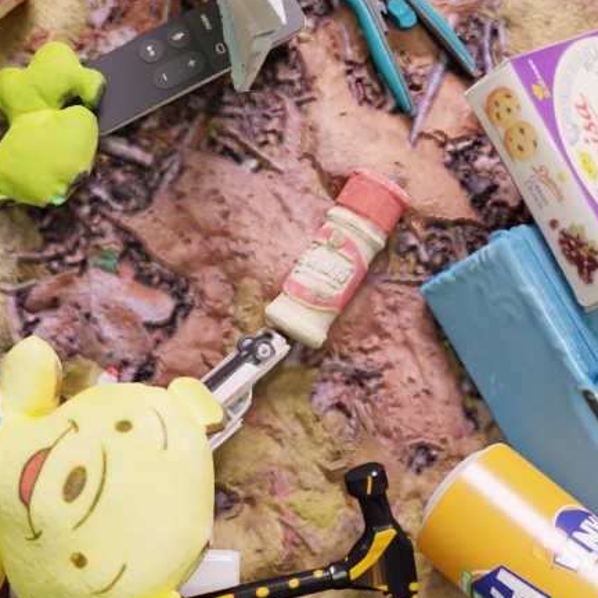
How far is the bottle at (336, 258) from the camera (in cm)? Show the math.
Edge pixels: (388, 178), (286, 337)
True size ~ 11.2 cm
Apparent size = sqrt((388 - 286)**2 + (337 - 178)**2) = 189 px
Focal length ~ 1270 px
Distance = focal length * true size / apparent size = 1270 * 11.2 / 189 = 75.3 cm
